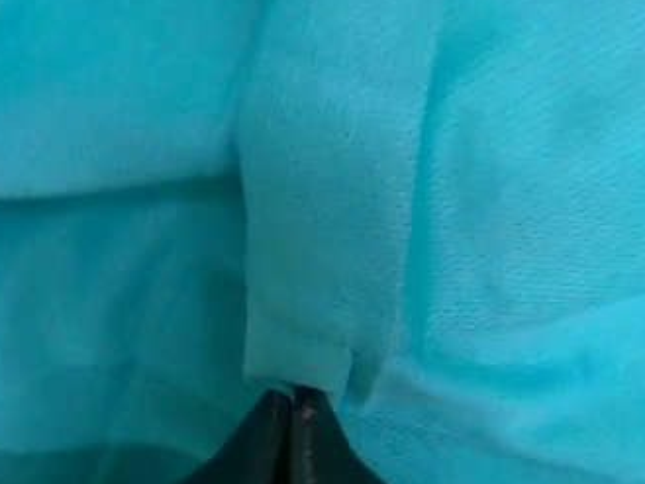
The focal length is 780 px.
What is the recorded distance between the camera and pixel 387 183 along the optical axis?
0.13 meters

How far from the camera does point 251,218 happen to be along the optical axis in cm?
14.0

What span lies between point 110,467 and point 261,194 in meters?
0.07

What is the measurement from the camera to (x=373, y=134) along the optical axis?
0.13 metres

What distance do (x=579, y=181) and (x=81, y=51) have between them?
9.2 cm

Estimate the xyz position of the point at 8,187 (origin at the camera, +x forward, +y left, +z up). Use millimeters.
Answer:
(144, 58, 10)

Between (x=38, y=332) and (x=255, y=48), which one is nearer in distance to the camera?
(x=255, y=48)

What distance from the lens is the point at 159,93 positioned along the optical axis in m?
0.14

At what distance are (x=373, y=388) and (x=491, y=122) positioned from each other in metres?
0.05

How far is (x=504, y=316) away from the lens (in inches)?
5.33

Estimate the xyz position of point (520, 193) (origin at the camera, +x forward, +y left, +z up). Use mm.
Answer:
(131, -33, 8)

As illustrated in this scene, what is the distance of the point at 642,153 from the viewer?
0.13 metres

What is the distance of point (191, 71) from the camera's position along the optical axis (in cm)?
14.1

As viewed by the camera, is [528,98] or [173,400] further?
[173,400]

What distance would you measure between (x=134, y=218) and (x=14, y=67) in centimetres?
3.5

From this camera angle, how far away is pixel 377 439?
5.71 inches

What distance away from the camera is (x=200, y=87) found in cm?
14.0

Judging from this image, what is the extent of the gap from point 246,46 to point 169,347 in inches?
2.38

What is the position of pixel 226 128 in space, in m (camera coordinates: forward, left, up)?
(0.140, 0.017, 0.020)

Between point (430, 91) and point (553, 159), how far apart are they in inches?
0.93
